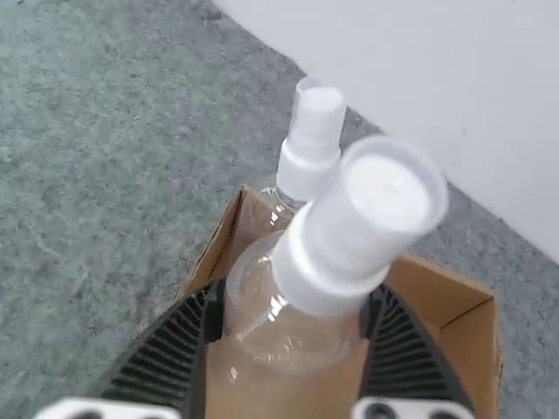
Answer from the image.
The cardboard box at (463, 324) appears at a camera distance of 25.9 cm.
For the point at (162, 298) versus the point at (492, 181), closer to the camera is the point at (162, 298).
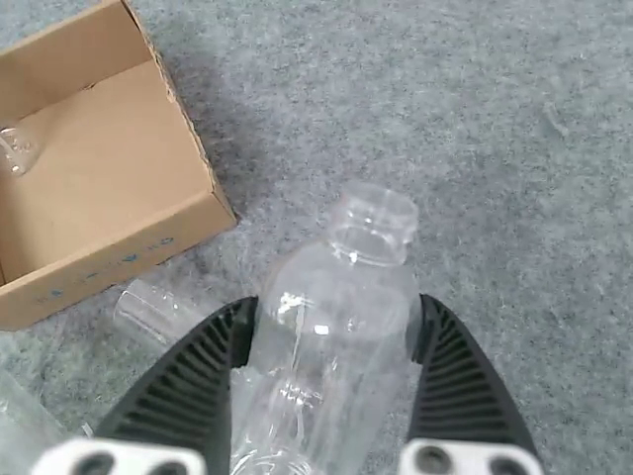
The cardboard box at (100, 178) appears at a camera distance of 30.4 cm.
For the point at (146, 51) versus the carpet at (495, 119), closer to the camera is the carpet at (495, 119).
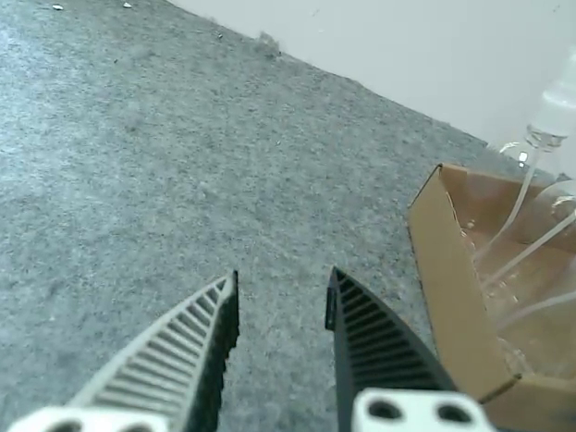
The point at (353, 166) appears at a camera distance of 43.2 cm.
For the point at (402, 191) versus the point at (369, 26), closer to the camera is the point at (402, 191).
